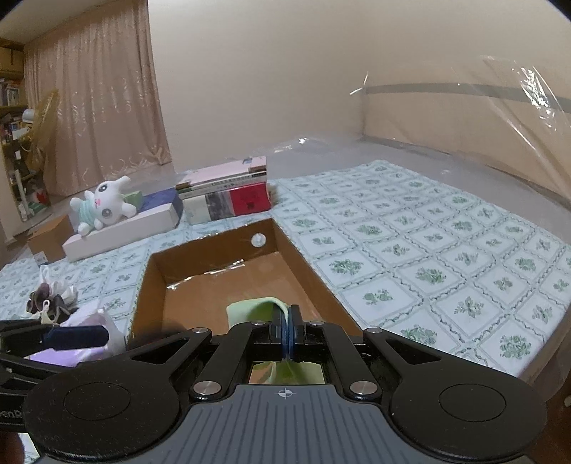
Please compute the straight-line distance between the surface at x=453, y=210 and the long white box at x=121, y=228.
32.5 inches
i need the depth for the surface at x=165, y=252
16.0 inches
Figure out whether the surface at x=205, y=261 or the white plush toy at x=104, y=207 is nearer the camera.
the surface at x=205, y=261
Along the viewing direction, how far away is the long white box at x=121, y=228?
23.8 inches
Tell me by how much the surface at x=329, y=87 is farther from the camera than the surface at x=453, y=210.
35.5 inches
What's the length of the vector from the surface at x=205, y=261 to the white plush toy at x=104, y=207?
15.5 inches
